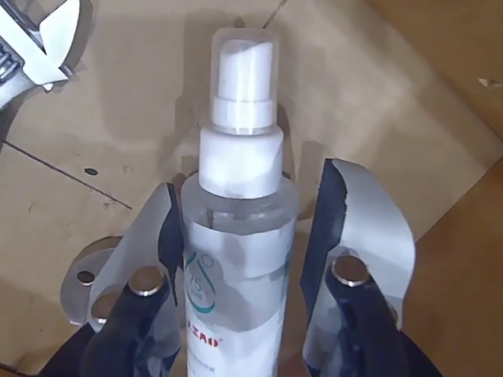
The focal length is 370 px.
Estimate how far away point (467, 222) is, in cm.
14.9
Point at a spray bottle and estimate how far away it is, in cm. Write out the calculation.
Location: (237, 205)
Opposite edges: (183, 219), (296, 215)
Apparent size = √((296 − 183)² + (219 − 215)²) = 113 px
True size ≈ 3.3 cm
Distance = focal length × true size ÷ apparent size = 370 × 3.3 ÷ 113 = 10.8 cm
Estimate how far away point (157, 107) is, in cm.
12.9
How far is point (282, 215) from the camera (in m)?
0.108
